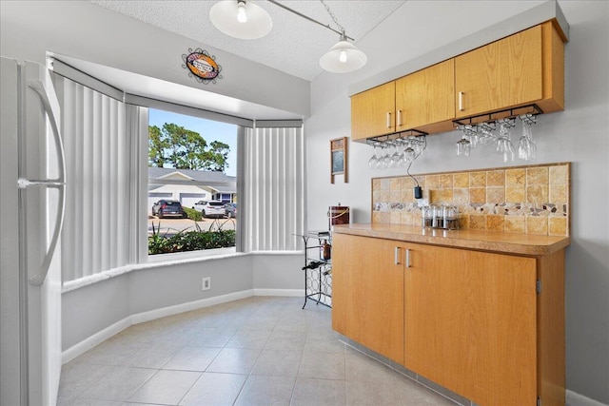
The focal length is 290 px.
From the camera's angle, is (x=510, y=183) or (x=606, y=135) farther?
(x=510, y=183)

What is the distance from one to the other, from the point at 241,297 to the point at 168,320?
0.90 m

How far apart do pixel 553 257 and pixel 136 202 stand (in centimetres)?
334

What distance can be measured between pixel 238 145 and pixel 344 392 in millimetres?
2918

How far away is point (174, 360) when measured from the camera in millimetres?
2162

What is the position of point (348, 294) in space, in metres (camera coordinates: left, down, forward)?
(-0.35, 0.73, 2.28)

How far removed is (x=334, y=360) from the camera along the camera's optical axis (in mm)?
2158

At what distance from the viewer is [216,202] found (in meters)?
3.56

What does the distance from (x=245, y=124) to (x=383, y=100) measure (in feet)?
6.36

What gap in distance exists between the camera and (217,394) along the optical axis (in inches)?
70.3

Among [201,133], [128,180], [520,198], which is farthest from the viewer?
[201,133]

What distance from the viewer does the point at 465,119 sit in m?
1.90

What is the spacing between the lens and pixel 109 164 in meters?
2.66

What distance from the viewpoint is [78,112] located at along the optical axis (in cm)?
237

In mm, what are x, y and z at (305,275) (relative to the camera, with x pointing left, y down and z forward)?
(-17, 847, 3346)

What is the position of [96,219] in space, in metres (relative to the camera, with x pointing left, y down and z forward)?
(1.85, 0.14, 2.54)

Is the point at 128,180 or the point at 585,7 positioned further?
the point at 128,180

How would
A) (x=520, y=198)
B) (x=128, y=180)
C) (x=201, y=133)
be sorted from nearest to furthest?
(x=520, y=198)
(x=128, y=180)
(x=201, y=133)

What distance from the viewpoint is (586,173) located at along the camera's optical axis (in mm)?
1630

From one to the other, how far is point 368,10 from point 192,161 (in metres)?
2.40

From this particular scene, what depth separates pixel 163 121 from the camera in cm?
314

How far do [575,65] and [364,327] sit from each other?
211cm

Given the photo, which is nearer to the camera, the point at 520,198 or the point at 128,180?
the point at 520,198
